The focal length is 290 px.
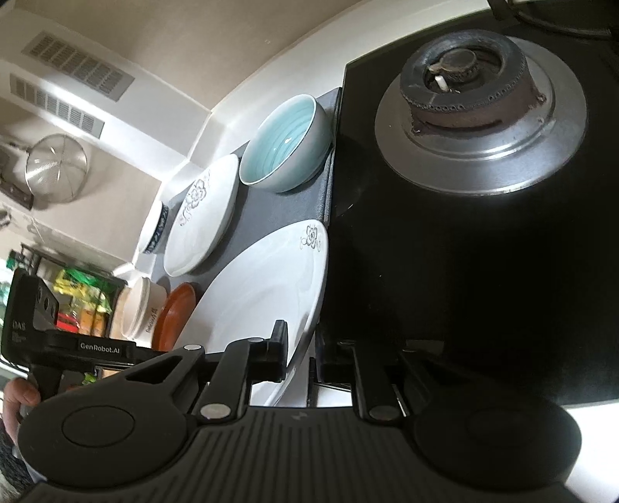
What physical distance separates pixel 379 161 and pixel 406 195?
0.05m

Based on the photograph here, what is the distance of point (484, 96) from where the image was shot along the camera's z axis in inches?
5.67

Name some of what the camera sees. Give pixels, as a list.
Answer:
- wire strainer [55, 168]

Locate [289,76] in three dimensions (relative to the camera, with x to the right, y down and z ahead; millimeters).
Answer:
(-31, -342, 459)

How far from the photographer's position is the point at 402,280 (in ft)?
0.61

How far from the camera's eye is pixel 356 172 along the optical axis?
252 millimetres

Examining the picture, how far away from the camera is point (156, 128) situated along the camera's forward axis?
0.49m

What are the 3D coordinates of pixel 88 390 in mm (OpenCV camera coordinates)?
(-55, 33, 51)

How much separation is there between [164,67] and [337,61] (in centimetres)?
37.2

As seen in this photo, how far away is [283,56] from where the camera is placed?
420 mm

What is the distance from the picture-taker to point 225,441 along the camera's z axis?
4.6 cm

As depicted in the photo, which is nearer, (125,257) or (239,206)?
(239,206)

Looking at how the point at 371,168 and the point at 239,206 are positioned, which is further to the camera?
the point at 239,206

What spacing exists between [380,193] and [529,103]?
0.14 meters

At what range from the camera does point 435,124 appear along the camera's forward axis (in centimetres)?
18.6

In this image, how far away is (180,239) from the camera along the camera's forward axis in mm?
467

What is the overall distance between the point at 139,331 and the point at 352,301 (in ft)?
1.25

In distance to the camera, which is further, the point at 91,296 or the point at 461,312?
the point at 91,296
